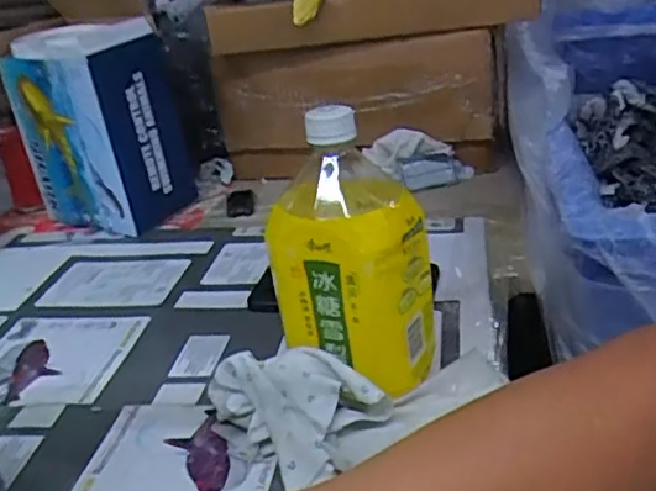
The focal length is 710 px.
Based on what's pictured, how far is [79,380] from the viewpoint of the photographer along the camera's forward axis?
1.862ft

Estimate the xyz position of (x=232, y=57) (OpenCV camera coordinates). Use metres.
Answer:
(-0.112, -0.221, 0.833)

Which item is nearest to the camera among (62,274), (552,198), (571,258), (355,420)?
(355,420)

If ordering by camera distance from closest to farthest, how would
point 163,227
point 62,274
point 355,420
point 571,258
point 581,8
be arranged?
point 355,420 < point 571,258 < point 62,274 < point 163,227 < point 581,8

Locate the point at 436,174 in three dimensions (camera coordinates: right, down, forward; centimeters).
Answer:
(13.2, -8.6, 85.0)

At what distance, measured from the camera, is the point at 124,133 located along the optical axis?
768 millimetres

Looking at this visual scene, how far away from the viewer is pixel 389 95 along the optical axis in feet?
2.70

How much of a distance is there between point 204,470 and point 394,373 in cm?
13.9

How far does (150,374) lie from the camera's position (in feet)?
1.86

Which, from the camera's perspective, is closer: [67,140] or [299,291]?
[299,291]

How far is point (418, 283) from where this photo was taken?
0.47m

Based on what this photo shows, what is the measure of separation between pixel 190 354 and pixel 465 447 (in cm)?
30.5

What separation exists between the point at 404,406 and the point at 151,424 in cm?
18.4

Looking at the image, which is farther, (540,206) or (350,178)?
(540,206)

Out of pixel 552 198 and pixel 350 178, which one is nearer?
pixel 350 178

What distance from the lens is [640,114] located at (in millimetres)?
1095

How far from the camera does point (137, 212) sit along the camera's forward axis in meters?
0.80

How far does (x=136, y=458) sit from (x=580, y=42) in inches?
39.39

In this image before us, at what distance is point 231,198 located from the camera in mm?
884

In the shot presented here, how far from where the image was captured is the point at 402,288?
1.498ft

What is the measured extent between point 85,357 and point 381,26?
0.46 m

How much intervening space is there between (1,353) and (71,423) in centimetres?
14.6

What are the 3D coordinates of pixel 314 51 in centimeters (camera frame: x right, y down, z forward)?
(-1.5, -22.0, 79.8)
